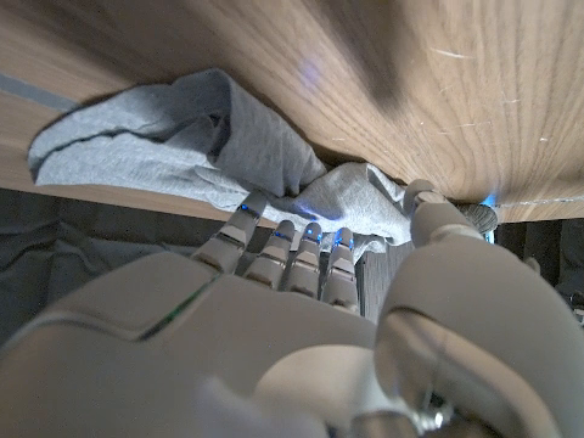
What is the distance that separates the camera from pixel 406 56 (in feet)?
0.349

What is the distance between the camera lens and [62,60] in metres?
0.129

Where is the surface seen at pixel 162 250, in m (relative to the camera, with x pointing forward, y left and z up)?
(0.468, 0.206, -0.047)

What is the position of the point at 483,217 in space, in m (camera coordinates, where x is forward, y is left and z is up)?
(0.342, -0.265, 0.002)

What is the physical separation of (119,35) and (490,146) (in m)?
0.221

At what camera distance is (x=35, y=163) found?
0.755 ft

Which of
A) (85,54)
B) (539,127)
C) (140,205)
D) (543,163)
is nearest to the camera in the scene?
(85,54)

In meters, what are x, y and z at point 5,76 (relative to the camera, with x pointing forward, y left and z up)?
(0.142, 0.129, 0.060)

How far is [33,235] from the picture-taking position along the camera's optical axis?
0.354 m

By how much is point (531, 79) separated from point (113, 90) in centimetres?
20.1

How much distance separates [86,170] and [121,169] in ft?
0.089

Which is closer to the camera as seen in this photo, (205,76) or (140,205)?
(205,76)

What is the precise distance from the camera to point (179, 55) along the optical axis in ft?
0.391

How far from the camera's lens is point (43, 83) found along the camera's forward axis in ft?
0.481

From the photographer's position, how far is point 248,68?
0.403ft

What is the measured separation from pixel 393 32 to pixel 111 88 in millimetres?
135

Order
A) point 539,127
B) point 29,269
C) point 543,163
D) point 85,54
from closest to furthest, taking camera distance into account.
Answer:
point 85,54
point 539,127
point 543,163
point 29,269

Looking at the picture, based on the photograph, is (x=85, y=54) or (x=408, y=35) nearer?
(x=408, y=35)

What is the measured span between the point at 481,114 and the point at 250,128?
0.422 feet

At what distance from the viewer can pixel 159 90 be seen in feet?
0.458

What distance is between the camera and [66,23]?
10.9cm

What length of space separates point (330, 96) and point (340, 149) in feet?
0.207

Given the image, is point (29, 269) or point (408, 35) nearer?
point (408, 35)
